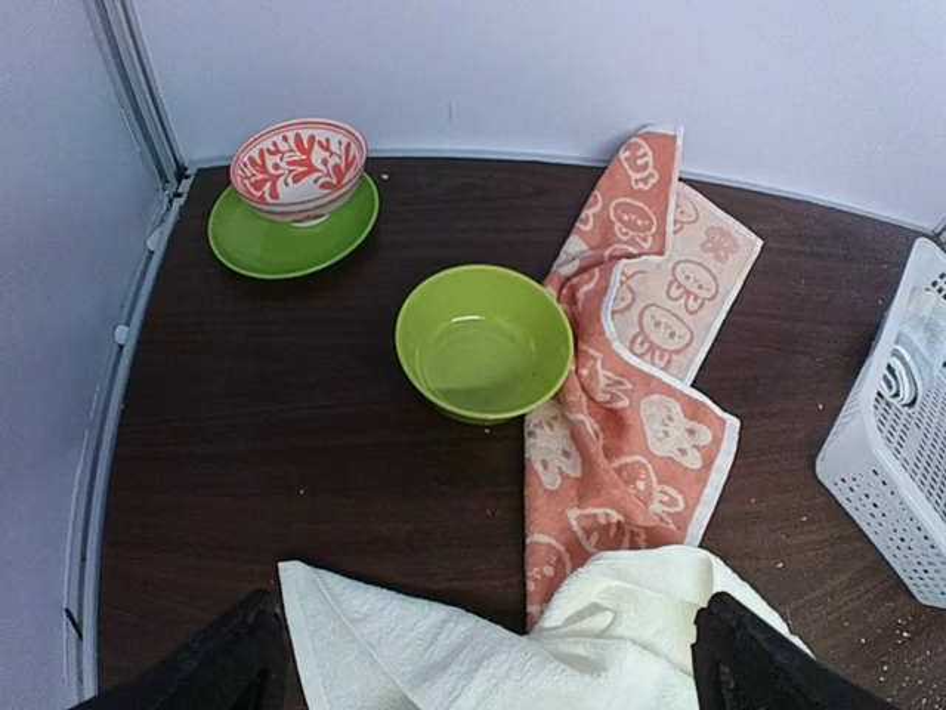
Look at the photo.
Q1. If the white basket seen at column 881, row 459 gets towed away from the middle of the image, which side goes first, left or right?
A1. right

Q2. Would a gripper entering from the right border of the photo reach the white basket seen at column 881, row 459 sooner than one entering from the left border?
A2. yes

